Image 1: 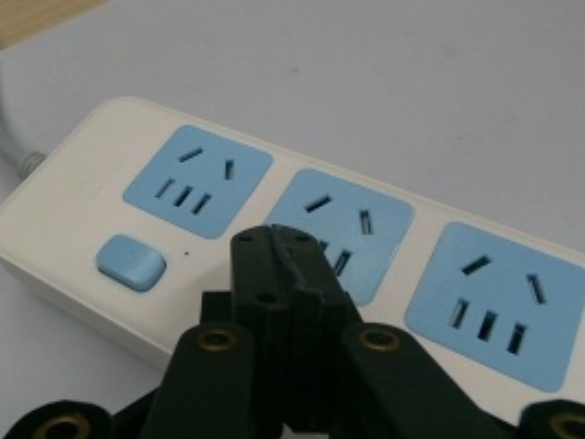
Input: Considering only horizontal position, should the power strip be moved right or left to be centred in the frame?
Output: left
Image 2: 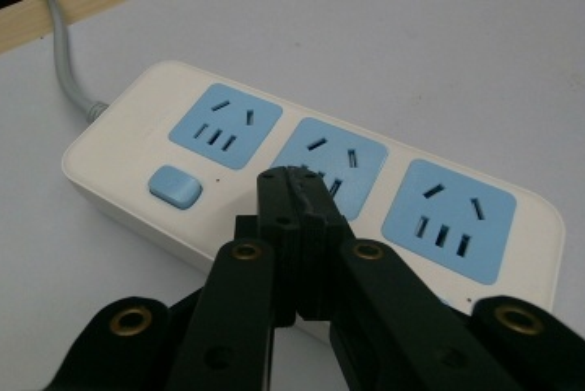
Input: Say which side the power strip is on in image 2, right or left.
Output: left
